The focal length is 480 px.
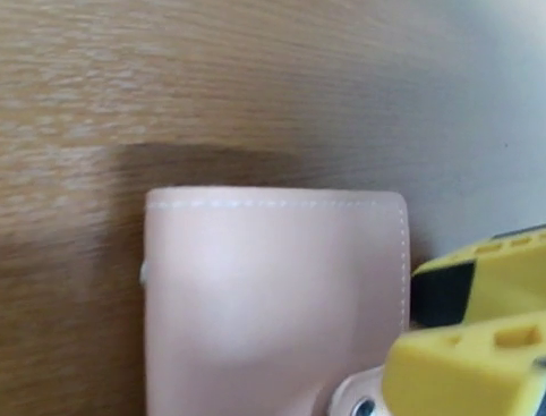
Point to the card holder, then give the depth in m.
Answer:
(265, 316), 0.094 m

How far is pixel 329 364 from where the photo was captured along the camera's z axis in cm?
10.3

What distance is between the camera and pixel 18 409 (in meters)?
0.076

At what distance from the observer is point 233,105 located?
110 millimetres

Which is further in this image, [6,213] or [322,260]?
[322,260]

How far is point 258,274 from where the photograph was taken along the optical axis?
9.3 centimetres

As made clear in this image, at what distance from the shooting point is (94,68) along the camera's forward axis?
9.0 centimetres

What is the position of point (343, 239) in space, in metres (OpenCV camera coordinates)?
(0.016, 0.007, 0.107)

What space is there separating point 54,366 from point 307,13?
0.110m

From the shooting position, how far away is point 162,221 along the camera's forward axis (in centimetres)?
8.6

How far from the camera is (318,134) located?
125 millimetres

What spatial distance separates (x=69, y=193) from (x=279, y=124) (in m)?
0.054

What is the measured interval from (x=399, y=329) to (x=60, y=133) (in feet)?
0.308

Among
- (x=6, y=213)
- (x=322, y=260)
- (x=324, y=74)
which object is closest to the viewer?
(x=6, y=213)

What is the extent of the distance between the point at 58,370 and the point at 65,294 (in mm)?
15

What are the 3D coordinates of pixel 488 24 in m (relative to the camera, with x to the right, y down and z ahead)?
(0.108, -0.088, 0.201)

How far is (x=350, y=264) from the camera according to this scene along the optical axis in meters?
0.108

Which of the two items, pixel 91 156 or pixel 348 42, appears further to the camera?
pixel 348 42
